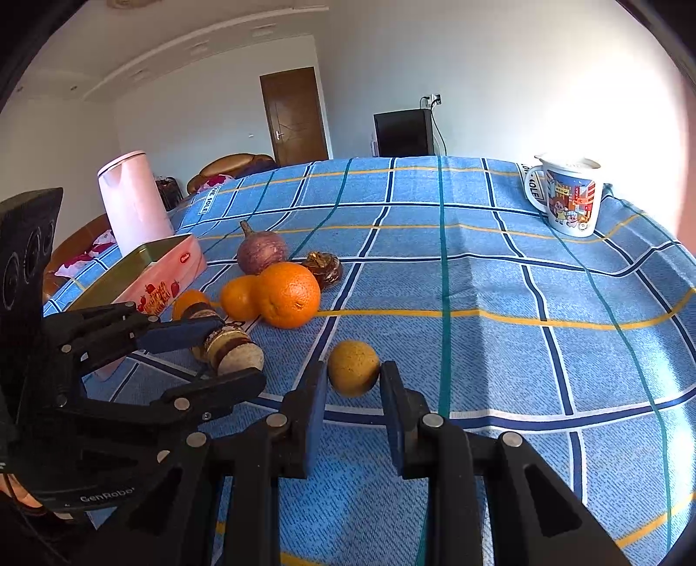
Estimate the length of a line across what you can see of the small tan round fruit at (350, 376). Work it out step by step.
Physical size ≈ 2.7 cm
Edge pixels: (347, 397), (358, 340)
Size in the image = √((358 − 347)² + (397 − 340)²) = 58 px
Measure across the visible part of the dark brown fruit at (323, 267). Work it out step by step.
Physical size ≈ 3.4 cm
Edge pixels: (310, 251), (337, 283)
Size in the image = √((337 − 310)² + (283 − 251)²) = 42 px
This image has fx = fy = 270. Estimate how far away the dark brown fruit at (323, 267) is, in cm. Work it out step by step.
Depth = focal length × physical size ÷ size in the image = 270 × 3.4 ÷ 42 = 21.9 cm
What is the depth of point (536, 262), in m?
0.209
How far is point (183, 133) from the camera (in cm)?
295.3
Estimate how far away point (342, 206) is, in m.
0.383
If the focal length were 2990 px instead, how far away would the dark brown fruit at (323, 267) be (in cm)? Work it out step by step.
Depth = focal length × physical size ÷ size in the image = 2990 × 3.4 ÷ 42 = 242.0 cm
